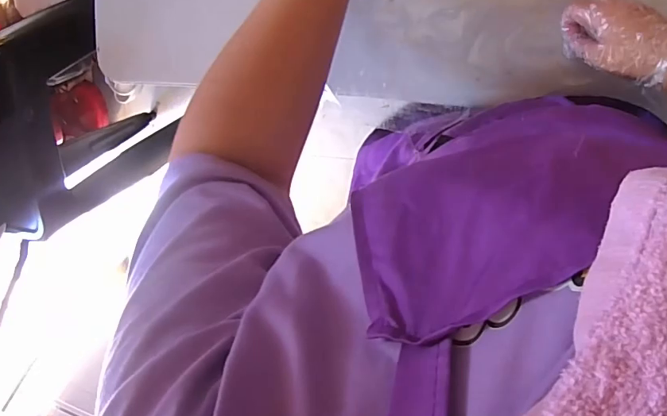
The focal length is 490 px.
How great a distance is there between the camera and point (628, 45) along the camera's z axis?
1.079 ft

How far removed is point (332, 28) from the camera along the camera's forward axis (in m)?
0.35

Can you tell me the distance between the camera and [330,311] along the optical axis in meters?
0.20

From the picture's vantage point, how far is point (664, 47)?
30.8cm

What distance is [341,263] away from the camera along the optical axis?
0.24 meters

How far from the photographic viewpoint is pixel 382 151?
49.5cm

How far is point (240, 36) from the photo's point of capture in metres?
0.34

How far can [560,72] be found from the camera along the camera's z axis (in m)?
0.43
